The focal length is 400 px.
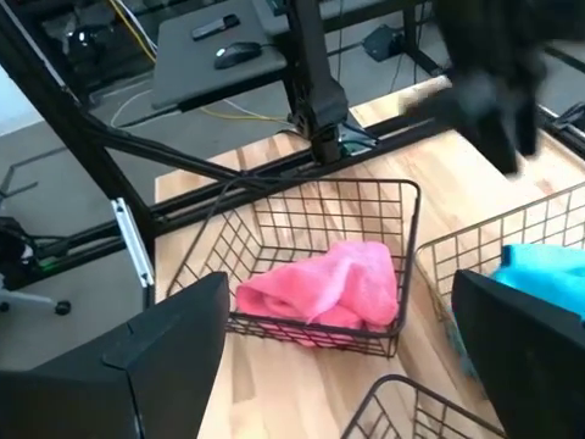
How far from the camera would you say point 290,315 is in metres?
0.491

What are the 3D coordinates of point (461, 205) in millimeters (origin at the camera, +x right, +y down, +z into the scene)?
(270, -22, 619)

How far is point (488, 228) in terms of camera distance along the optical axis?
1.893 ft

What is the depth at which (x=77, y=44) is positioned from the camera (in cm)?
328.3

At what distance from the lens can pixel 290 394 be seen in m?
0.488

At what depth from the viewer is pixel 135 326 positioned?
0.241ft

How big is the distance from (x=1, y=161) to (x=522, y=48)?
12.044ft

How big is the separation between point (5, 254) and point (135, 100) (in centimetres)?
271.5

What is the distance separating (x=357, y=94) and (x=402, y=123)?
6.204 feet

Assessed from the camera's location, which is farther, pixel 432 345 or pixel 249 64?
pixel 249 64

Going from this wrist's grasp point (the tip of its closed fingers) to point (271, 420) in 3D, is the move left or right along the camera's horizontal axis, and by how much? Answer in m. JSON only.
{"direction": "left", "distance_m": 0.040}

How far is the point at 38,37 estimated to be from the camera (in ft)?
10.395

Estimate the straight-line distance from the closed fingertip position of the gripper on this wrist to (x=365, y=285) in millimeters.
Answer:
385

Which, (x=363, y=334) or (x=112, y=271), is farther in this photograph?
(x=112, y=271)

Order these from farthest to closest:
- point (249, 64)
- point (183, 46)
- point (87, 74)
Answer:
point (87, 74), point (183, 46), point (249, 64)

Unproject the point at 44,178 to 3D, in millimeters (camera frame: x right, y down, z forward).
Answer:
(-1679, -276, 2715)

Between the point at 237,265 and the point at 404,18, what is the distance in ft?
8.694

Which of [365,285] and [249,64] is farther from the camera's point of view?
[249,64]

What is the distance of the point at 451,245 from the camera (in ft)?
1.884

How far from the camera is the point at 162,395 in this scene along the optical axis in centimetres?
6.9

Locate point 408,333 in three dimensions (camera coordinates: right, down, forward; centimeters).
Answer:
(15.0, 14.7, 50.2)

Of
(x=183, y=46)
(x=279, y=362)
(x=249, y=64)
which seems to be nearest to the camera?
(x=279, y=362)

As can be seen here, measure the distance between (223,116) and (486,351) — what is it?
2.666 m

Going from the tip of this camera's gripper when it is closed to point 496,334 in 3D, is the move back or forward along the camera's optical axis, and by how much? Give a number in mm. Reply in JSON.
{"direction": "back", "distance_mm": 25}

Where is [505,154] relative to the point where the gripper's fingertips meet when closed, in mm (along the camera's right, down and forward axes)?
(151, -69, 191)

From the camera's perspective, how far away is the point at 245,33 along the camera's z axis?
1.172m

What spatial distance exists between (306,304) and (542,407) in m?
0.367
